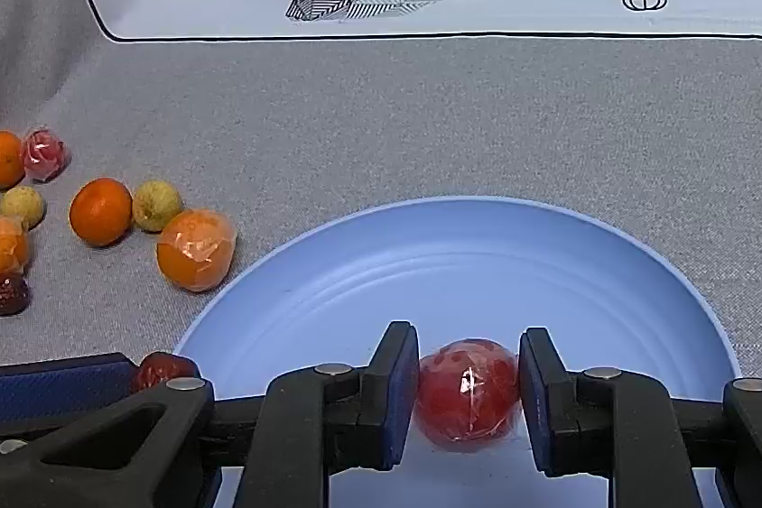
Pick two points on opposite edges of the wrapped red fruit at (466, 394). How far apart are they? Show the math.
Physical size ≈ 2.5 cm
Edge pixels: (463, 340), (470, 445)
Apparent size = √((470 − 463)² + (445 − 340)²) = 105 px
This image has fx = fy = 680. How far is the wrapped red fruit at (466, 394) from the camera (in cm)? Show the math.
Distance = focal length × physical size ÷ apparent size = 680 × 2.5 ÷ 105 = 16.2 cm
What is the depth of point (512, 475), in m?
0.206
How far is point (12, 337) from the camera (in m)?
0.275
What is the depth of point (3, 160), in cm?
37.1
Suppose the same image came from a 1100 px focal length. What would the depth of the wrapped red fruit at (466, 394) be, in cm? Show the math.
Distance = focal length × physical size ÷ apparent size = 1100 × 2.5 ÷ 105 = 26.2 cm
